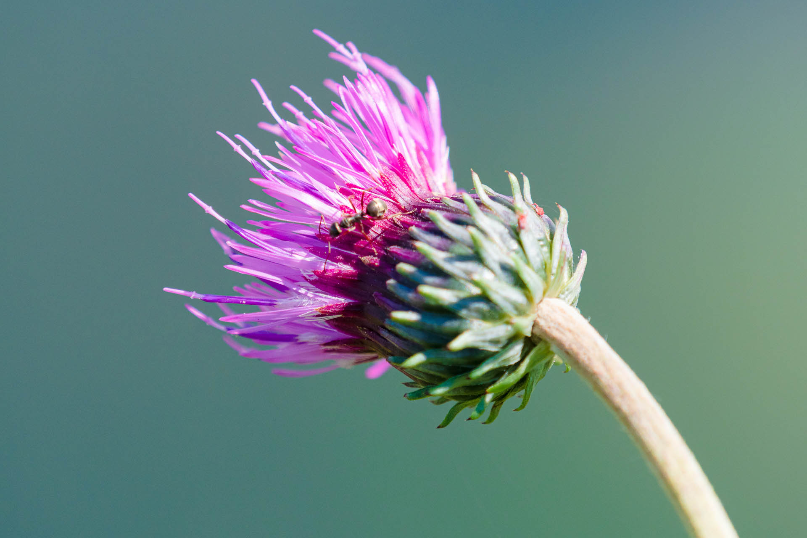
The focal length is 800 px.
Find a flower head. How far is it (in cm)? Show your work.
Location: (388, 250)
Edge pixels: (220, 134), (546, 369)
Span in the image = √((546 − 220)² + (369 − 134)²) = 402 px
True span ≈ 2.5 cm
Distance = focal length × true span ÷ span in the image = 800 × 2.5 ÷ 402 = 5.0 cm
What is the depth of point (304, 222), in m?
0.051
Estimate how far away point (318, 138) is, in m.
0.053
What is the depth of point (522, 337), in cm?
4.6
